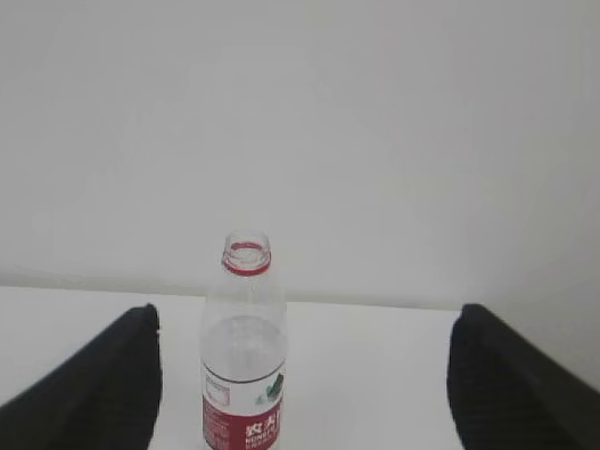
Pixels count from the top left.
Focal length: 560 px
For the bottle at column 245, row 354 and the spot at column 65, row 374, whose distance to the camera is larger?
1. the spot at column 65, row 374
2. the bottle at column 245, row 354
2
For the spot at column 397, row 210 and the spot at column 448, row 39, whose distance to the camera is larger?
1. the spot at column 448, row 39
2. the spot at column 397, row 210
2
For the spot at column 211, row 40 and the spot at column 237, row 211, whose distance to the camera is larger?
1. the spot at column 237, row 211
2. the spot at column 211, row 40
1
